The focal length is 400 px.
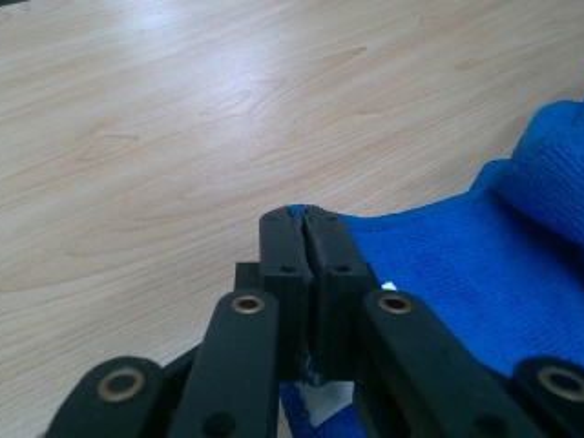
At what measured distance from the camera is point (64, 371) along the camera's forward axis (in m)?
0.13

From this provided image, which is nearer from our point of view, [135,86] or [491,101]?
[135,86]

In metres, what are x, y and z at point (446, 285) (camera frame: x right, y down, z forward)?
(0.057, 0.025, 0.154)

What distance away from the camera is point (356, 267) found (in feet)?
0.27

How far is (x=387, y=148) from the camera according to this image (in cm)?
21.8

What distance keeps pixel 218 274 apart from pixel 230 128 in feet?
0.30

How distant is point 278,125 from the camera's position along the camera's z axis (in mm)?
221

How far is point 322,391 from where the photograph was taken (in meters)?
0.09

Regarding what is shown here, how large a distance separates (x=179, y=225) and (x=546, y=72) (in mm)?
269

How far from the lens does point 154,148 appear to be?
0.20 metres

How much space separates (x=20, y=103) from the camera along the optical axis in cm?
21.1

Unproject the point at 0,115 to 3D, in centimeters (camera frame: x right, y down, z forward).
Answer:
(-16.0, -5.7, 20.3)

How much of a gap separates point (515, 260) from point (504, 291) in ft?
0.07

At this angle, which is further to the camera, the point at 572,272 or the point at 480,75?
the point at 480,75

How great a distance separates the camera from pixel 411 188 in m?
0.20

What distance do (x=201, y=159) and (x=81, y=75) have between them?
10.6 cm

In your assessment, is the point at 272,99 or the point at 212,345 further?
the point at 272,99
